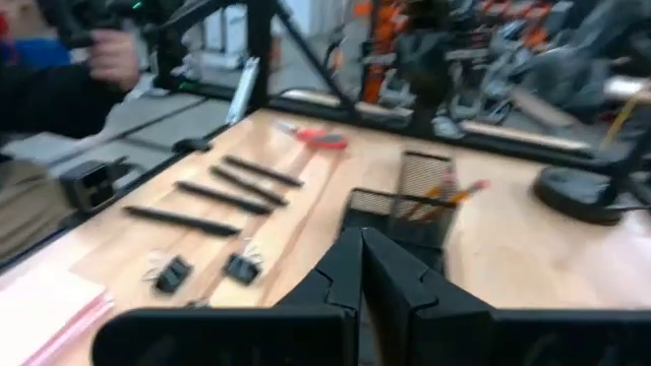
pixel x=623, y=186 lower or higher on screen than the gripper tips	Higher.
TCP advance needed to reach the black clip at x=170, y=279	0.154 metres.
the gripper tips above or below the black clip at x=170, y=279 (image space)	Above.
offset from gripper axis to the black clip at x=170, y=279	Left by 0.154 metres, then down by 0.131 metres.
